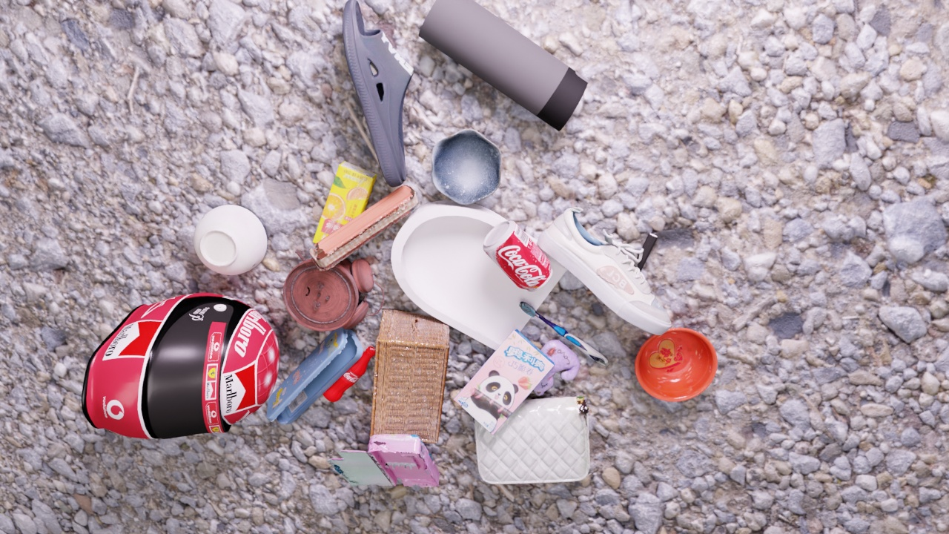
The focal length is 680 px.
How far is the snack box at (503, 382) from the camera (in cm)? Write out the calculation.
Opposite edges: (535, 346), (472, 417)
Actual size parallel to the image plane: about 15.4 cm
Apparent size = sqrt((535 - 472)^2 + (417 - 346)^2) = 95 px
Distance = focal length * actual size / apparent size = 680 * 15.4 / 95 = 110.2 cm
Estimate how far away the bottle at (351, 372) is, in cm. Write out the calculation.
Opposite edges: (375, 350), (327, 400)
Actual size parallel to the image plane: about 11.6 cm
Apparent size = sqrt((375 - 327)^2 + (400 - 350)^2) = 69 px
Distance = focal length * actual size / apparent size = 680 * 11.6 / 69 = 114.3 cm
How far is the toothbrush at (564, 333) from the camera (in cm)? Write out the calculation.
Opposite edges: (520, 302), (607, 364)
Actual size parallel to the image plane: about 17.5 cm
Apparent size = sqrt((607 - 520)^2 + (364 - 302)^2) = 107 px
Distance = focal length * actual size / apparent size = 680 * 17.5 / 107 = 111.2 cm
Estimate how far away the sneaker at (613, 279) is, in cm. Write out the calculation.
Opposite edges: (553, 221), (671, 325)
Actual size parallel to the image plane: about 24.0 cm
Apparent size = sqrt((671 - 553)^2 + (325 - 221)^2) = 157 px
Distance = focal length * actual size / apparent size = 680 * 24.0 / 157 = 103.9 cm
